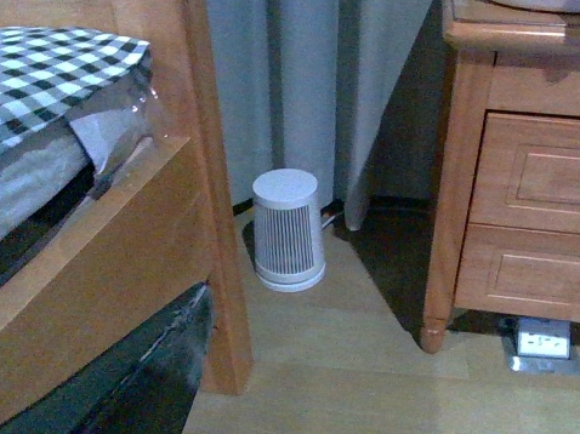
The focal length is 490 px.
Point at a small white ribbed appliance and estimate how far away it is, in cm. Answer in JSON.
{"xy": [289, 229], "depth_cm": 81.8}
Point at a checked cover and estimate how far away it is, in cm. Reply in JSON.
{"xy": [40, 75], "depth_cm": 32.3}
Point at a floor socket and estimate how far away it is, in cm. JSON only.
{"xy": [544, 340], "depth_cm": 73.5}
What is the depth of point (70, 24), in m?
0.433
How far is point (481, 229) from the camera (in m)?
0.612
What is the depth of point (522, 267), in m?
0.634
